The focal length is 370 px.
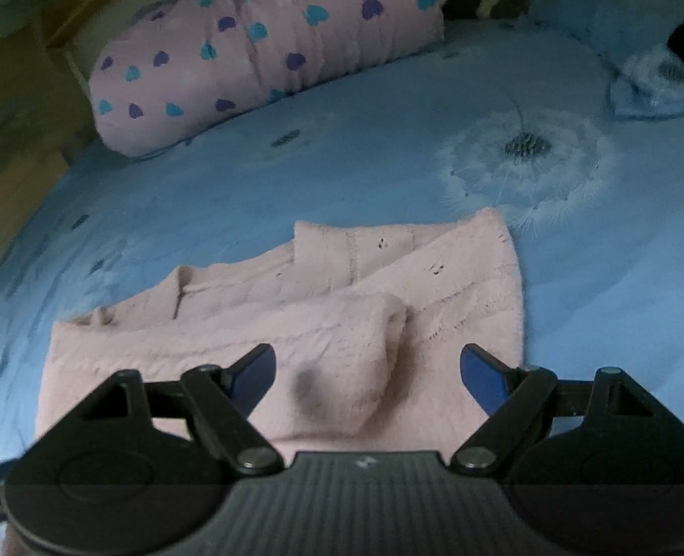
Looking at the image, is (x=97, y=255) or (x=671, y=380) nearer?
(x=671, y=380)

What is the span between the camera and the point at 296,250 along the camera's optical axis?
30.0 cm

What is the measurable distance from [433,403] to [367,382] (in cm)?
3.8

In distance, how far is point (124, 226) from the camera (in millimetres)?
570

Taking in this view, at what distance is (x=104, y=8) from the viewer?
97.1 cm

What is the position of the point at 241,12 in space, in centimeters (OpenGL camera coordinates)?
(-21.2, 52.4, -59.5)

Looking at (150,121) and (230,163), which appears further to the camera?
(150,121)

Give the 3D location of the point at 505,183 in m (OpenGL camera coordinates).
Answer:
(0.133, 0.077, -0.280)

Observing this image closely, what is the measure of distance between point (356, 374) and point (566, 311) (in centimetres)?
12.2

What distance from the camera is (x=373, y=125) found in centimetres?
46.4

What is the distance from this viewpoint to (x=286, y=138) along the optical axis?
56.5 centimetres

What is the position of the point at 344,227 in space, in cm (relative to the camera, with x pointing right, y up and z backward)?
(0.2, 4.3, -32.1)

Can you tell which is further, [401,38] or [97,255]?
[401,38]

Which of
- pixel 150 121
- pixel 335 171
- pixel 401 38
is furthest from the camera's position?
pixel 150 121

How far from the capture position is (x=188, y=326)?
28.1cm

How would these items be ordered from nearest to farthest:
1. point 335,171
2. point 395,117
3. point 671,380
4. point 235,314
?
point 671,380 → point 235,314 → point 335,171 → point 395,117

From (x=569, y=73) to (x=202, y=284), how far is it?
20.42 inches

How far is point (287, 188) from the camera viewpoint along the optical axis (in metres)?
0.417

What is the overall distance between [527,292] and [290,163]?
1.180 ft

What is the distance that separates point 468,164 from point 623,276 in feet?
0.595

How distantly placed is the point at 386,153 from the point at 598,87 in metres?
0.281

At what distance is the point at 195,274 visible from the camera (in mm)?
347

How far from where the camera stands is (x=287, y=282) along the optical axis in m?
0.285
